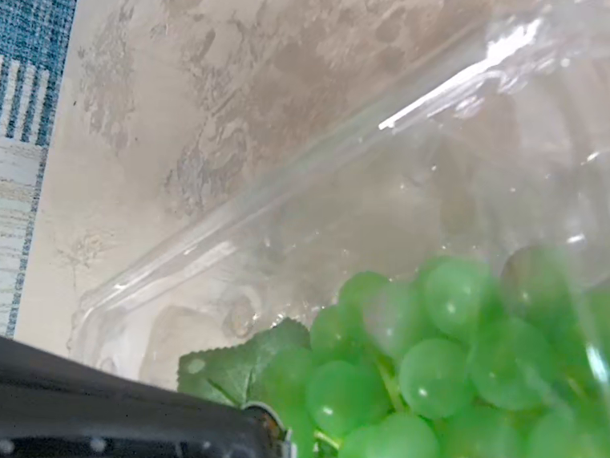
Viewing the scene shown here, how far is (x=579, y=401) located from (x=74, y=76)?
1.561 ft

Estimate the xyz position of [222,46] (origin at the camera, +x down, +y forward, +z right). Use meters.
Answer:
(-0.098, 0.317, -0.047)

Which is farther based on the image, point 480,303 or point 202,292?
point 202,292

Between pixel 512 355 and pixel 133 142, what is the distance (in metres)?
0.321

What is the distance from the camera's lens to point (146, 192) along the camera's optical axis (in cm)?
36.0

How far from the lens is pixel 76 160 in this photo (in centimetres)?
45.2

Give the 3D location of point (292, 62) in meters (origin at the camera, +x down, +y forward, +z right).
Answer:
(-0.076, 0.268, -0.006)

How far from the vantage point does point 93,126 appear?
0.437m

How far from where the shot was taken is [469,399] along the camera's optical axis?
0.418 feet

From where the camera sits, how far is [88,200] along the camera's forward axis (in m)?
0.425

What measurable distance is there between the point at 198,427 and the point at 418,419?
56 mm

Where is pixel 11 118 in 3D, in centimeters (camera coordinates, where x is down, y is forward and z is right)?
(-9.8, 53.0, -27.8)

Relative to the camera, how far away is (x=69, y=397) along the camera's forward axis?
0.347 feet

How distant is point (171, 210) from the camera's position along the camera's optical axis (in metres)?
0.334

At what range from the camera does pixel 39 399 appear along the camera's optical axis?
0.104 m

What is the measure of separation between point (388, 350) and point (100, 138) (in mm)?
347

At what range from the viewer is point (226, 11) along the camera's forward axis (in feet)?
1.046

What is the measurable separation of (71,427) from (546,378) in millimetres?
97

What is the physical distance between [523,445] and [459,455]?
0.049 feet
